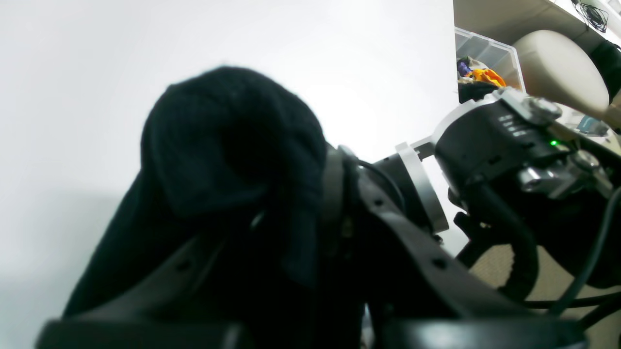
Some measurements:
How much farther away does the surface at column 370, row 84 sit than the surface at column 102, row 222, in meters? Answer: 0.121 m
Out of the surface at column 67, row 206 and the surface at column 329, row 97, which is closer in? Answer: the surface at column 67, row 206
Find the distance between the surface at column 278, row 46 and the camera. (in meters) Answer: 0.308 m
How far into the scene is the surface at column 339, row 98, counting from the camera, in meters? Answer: 0.307 m
